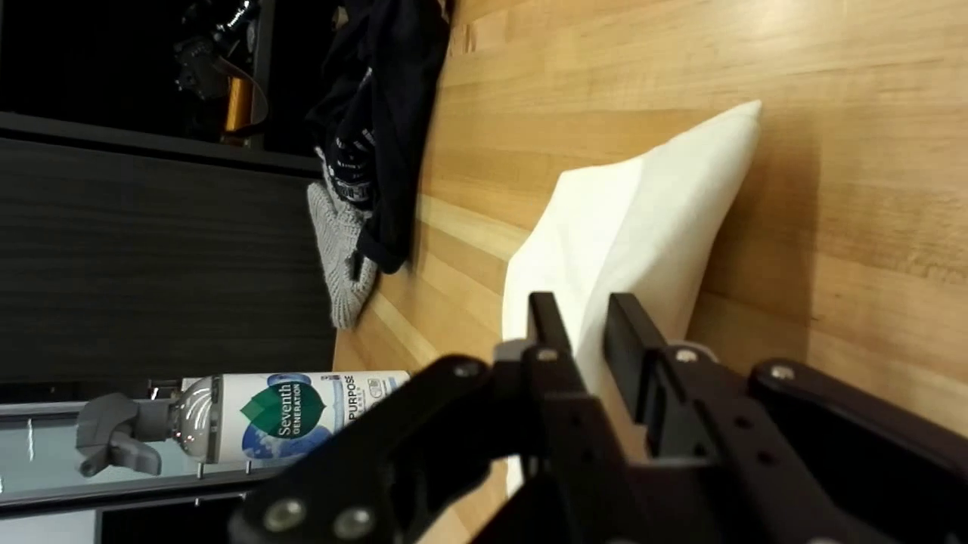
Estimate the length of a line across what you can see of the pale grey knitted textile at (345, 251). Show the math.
Physical span ≈ 15.4 cm
Edges: (334, 193), (358, 314)
Span in the image = √((358 − 334)² + (314 − 193)²) = 123 px
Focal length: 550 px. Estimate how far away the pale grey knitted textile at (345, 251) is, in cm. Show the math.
Distance = focal length × physical span ÷ span in the image = 550 × 15.4 ÷ 123 = 68.9 cm
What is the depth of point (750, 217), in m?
0.224
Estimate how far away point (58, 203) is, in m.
0.848
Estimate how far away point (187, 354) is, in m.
0.955
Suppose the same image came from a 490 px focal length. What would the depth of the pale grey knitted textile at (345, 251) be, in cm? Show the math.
Distance = focal length × physical span ÷ span in the image = 490 × 15.4 ÷ 123 = 61.3 cm
